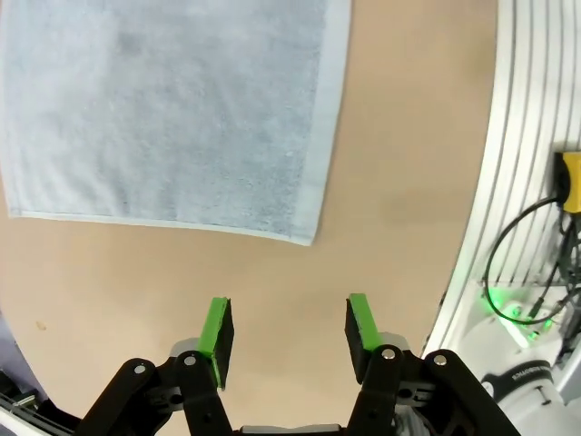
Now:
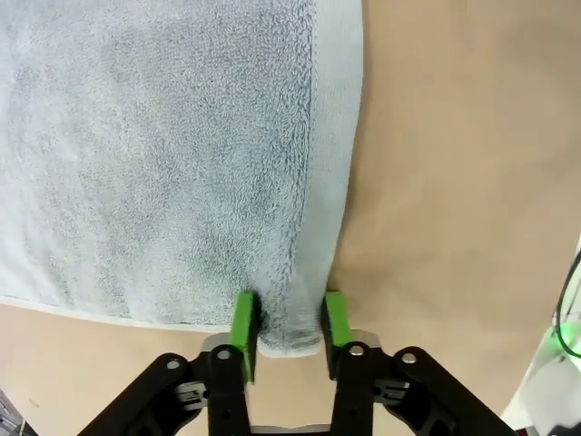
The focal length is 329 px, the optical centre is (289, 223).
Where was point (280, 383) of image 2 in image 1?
[274, 274]
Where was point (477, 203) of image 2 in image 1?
[401, 159]
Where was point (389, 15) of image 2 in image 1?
[363, 54]
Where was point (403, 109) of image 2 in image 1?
[363, 104]
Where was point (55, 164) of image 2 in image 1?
[145, 109]
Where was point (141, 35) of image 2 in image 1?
[224, 42]
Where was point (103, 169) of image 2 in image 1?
[183, 116]
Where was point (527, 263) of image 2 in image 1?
[436, 202]
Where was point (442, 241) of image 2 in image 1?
[380, 179]
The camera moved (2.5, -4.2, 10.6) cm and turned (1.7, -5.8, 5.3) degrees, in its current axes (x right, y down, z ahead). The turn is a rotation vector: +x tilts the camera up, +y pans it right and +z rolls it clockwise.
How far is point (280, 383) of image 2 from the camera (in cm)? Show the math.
In image 1: (274, 274)
Lens distortion: too large to triangulate
Depth ≈ 17.9 cm
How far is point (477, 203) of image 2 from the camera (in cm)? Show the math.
In image 1: (401, 159)
Lens distortion: too large to triangulate
Depth ≈ 12.5 cm
